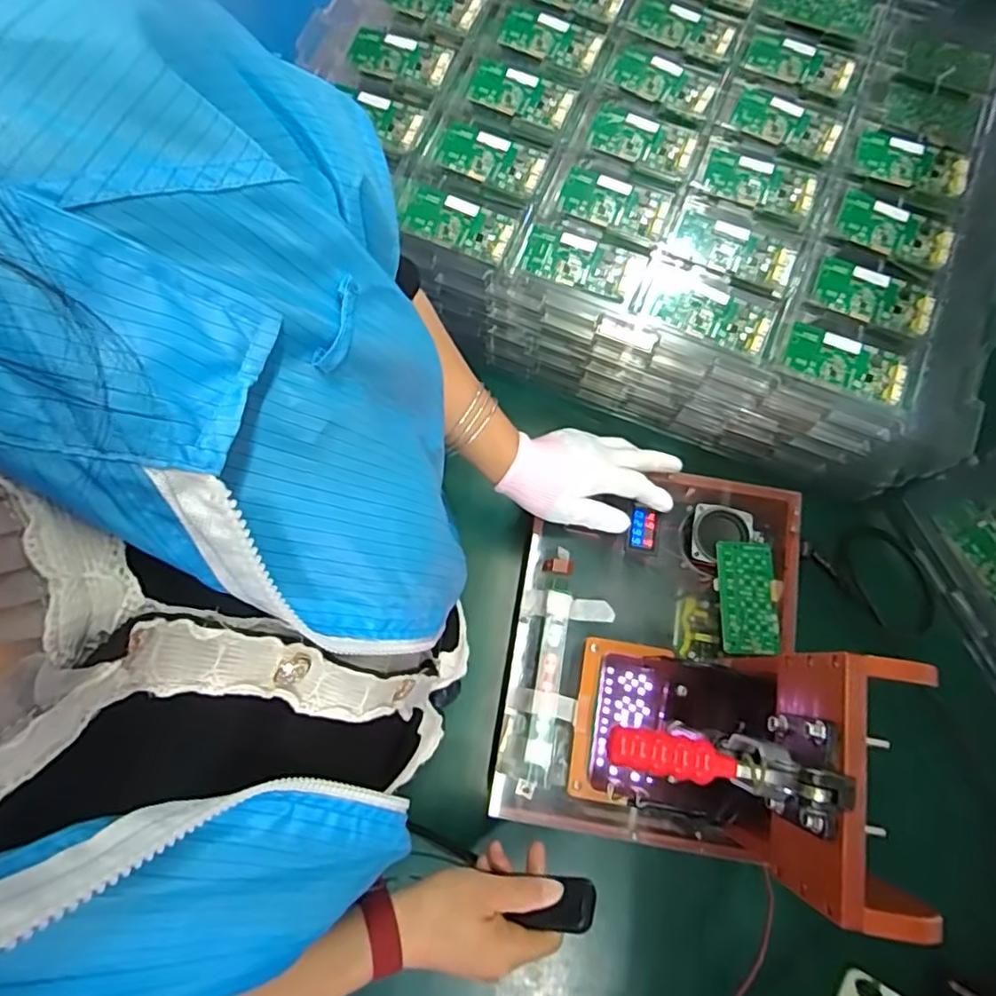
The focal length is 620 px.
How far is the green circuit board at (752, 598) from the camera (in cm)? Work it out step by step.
Edges: (743, 541), (752, 656)
Actual span ~ 9.8 cm
Span in pixels = sqrt((752 - 743)**2 + (656 - 541)**2) = 115 px
Depth = focal length * actual span / span in pixels = 620 * 9.8 / 115 = 52.8 cm
